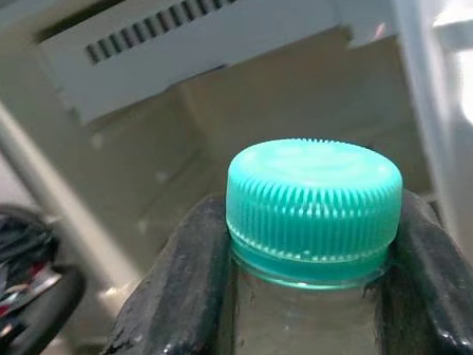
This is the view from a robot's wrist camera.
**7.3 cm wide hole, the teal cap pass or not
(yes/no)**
Yes.

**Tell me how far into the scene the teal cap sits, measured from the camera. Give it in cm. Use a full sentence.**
Measured from the camera, the teal cap is 6.4 cm away.

